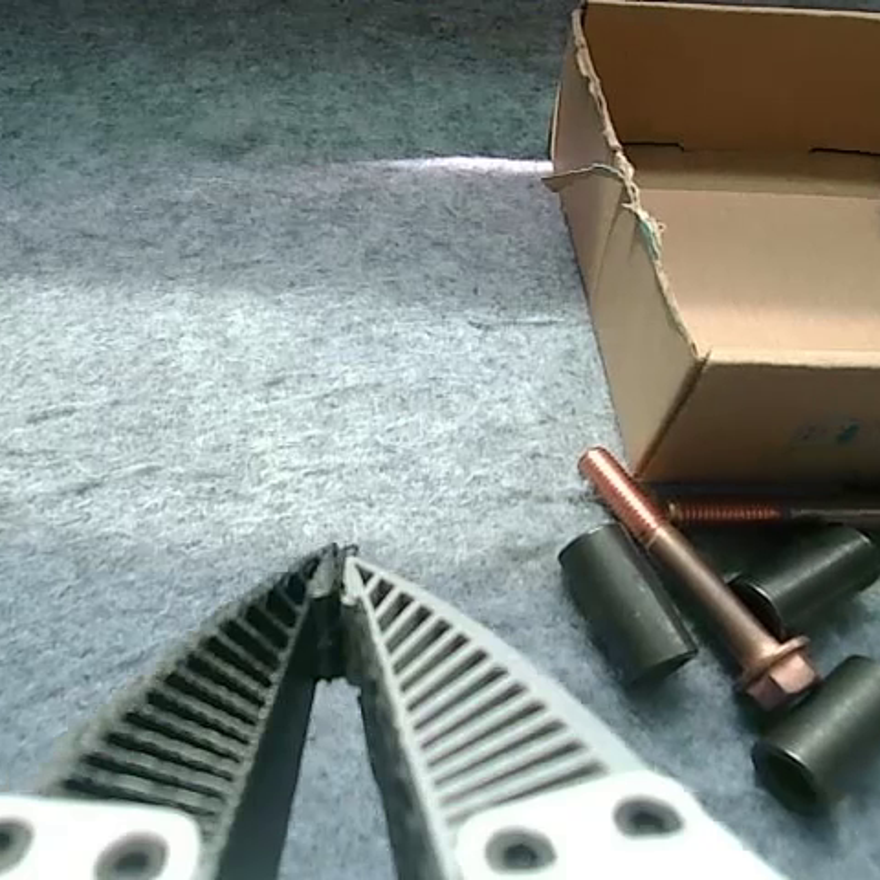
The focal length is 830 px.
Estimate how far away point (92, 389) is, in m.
0.231
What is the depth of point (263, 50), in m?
0.334
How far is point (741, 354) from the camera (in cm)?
18.0
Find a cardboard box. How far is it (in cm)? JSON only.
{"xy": [763, 178], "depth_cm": 29.8}
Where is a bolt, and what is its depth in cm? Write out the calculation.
Location: (780, 673)
Endpoints: (613, 512), (802, 693)
Size in pixels = √((802 - 613)² + (693 - 512)²) = 262 px
Physical size ≈ 6.0 cm
Distance = focal length · physical size / size in pixels = 830 · 6.0 / 262 = 19.0 cm
